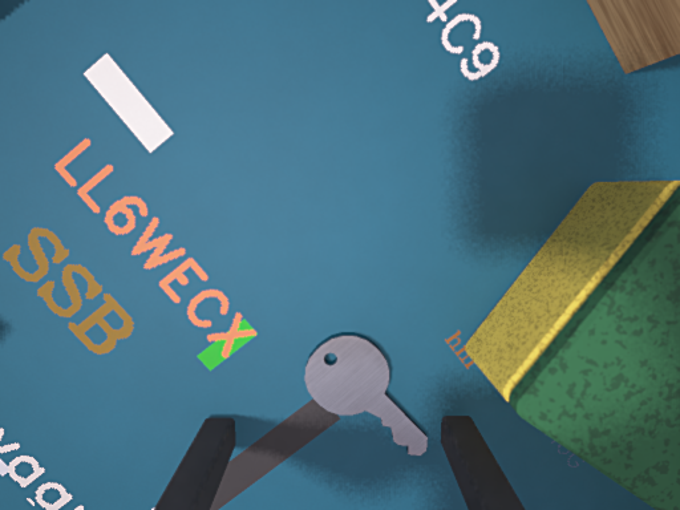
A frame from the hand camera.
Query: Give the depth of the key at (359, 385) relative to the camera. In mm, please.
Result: 124 millimetres
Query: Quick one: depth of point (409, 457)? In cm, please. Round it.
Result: 13 centimetres
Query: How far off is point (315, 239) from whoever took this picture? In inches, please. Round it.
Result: 5 inches
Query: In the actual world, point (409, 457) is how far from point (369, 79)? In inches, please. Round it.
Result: 5 inches
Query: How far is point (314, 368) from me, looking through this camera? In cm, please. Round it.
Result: 12 centimetres
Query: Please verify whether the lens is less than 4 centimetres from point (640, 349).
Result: Nope
